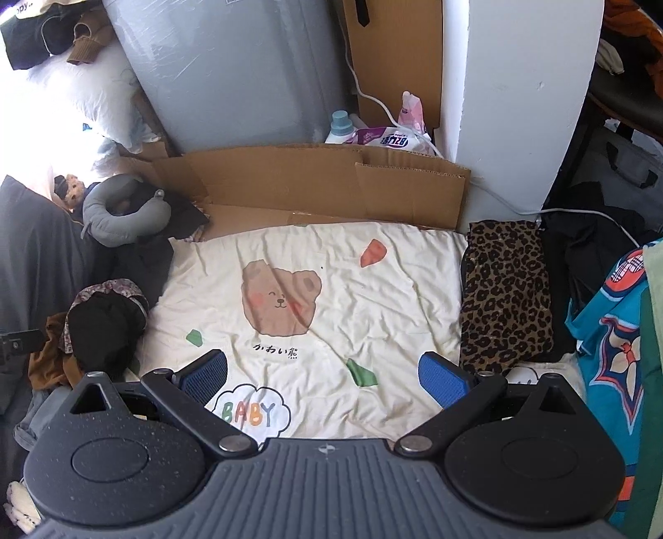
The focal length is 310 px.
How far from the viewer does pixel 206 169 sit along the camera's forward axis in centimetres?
76.3

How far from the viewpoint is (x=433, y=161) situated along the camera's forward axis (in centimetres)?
55.7

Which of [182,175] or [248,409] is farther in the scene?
[182,175]

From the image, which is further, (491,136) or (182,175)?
(182,175)

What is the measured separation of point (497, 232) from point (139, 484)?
0.702m

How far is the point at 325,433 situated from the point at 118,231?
2.375 ft

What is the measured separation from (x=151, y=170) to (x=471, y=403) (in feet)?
3.245

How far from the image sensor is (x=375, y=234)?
708 millimetres

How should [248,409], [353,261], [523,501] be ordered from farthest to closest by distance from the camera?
[353,261] > [248,409] > [523,501]

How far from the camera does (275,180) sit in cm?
73.5

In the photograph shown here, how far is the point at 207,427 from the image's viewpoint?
60 mm

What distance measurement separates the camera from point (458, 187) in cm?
55.1

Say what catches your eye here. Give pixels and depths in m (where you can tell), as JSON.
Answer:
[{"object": "folded leopard-print garment", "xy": [506, 290], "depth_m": 0.523}, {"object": "teal patterned garment", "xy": [609, 344]}]

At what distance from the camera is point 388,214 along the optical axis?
0.711m

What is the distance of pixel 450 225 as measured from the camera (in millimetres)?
671

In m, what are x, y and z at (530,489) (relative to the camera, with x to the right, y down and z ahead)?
(0.036, 0.037, 0.035)

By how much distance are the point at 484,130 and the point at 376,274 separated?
1.258 feet

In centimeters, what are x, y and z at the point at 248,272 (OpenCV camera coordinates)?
(-19.2, -1.7, 73.2)
